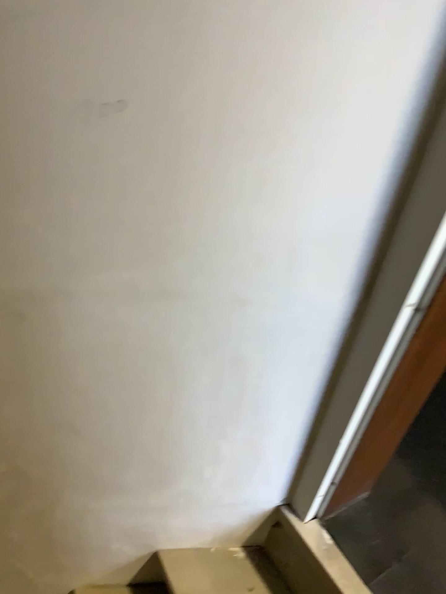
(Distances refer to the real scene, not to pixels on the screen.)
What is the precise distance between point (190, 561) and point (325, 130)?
0.88m

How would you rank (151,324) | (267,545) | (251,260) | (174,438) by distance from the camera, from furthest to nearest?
(267,545) → (174,438) → (151,324) → (251,260)

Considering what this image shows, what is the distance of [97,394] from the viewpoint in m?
0.66

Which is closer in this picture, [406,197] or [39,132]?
[39,132]

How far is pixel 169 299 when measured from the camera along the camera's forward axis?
561mm

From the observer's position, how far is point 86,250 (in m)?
0.51

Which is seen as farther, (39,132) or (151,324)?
(151,324)

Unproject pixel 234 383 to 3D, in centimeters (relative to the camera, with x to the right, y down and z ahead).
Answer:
(2, 12, 66)

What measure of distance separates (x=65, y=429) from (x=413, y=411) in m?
0.50

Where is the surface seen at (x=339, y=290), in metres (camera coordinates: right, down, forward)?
(0.13, 0.00, 0.56)

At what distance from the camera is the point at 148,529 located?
937 millimetres

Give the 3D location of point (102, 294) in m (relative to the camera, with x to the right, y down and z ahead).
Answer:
(-0.13, 0.00, 0.55)

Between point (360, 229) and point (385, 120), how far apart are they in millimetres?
114

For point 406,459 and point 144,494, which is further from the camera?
point 406,459

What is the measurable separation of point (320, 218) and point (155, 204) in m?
0.16

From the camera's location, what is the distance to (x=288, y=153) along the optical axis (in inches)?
17.7

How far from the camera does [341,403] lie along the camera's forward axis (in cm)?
68

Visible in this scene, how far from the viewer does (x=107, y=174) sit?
453 millimetres

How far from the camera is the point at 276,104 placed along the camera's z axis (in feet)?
1.37

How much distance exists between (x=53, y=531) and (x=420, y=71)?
93 centimetres

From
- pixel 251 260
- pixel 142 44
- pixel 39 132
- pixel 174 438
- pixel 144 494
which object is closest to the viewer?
pixel 142 44

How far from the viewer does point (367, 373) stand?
63 centimetres

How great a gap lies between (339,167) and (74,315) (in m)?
0.33
